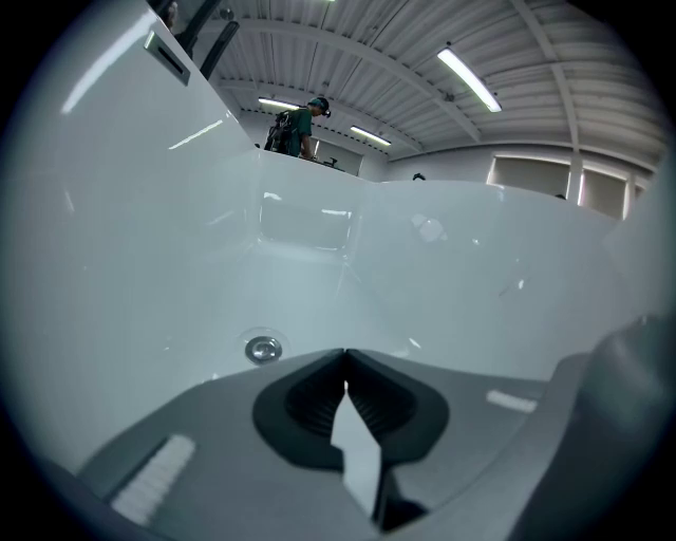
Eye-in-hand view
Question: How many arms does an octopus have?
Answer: An octopus has eight arms.

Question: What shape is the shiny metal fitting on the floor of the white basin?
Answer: Round

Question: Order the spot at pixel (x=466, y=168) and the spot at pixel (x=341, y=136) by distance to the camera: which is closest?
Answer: the spot at pixel (x=466, y=168)

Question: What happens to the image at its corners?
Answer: They go dark

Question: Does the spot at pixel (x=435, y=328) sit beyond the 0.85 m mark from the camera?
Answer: no

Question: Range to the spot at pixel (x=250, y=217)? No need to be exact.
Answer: 0.64 m

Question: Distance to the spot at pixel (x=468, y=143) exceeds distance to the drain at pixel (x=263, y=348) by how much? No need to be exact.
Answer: 2.16 m

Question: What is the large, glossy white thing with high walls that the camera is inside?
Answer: A bathtub or large basin

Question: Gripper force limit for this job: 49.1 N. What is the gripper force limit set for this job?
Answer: 49.1 N

